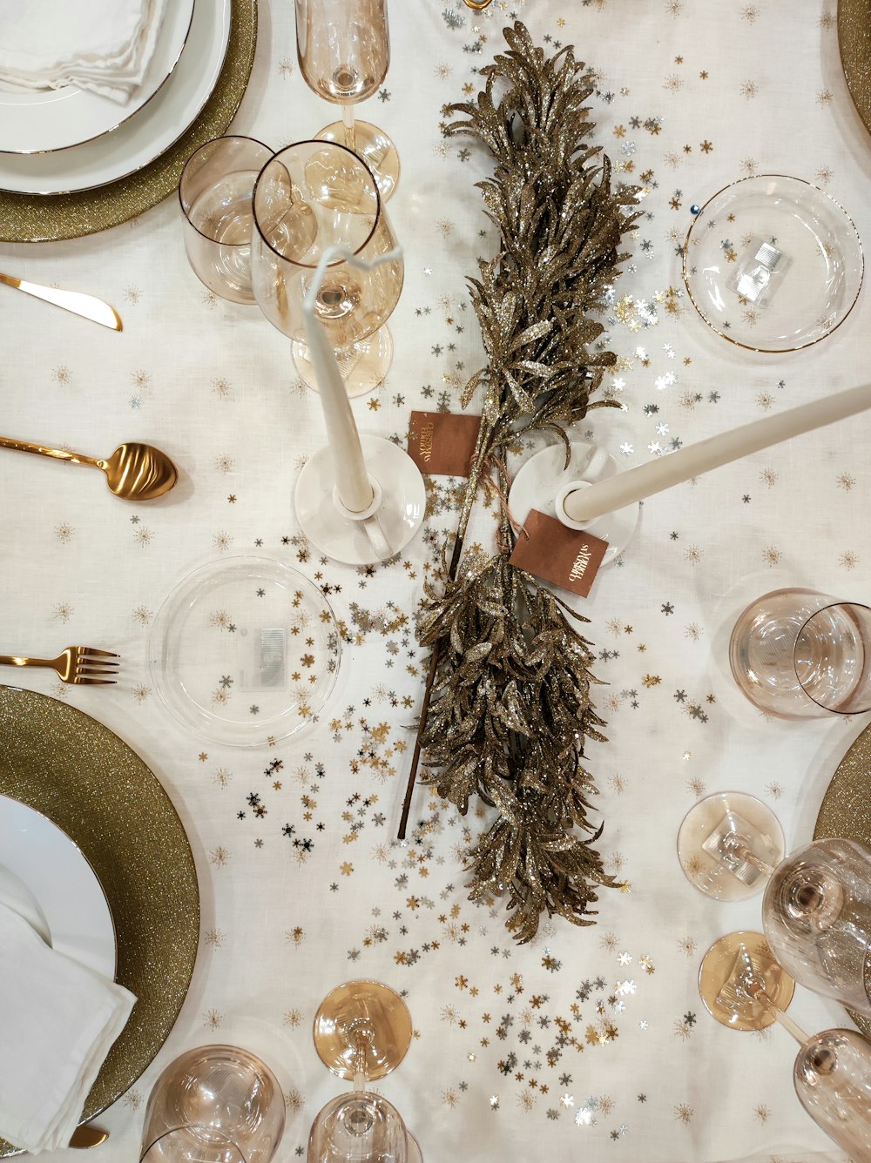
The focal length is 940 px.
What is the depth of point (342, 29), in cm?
68.4
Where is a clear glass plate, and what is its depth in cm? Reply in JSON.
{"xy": [245, 650], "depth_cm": 76.5}
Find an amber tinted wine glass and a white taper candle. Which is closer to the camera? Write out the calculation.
Amber tinted wine glass: at (298, 243), depth ~ 65.0 cm
White taper candle: at (337, 393), depth ~ 50.4 cm
Compare the depths: 50.4 < 65.0
Answer: white taper candle
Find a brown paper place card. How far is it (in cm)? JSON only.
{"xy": [558, 553], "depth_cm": 75.7}
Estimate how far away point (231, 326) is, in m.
0.766
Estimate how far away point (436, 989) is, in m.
0.775
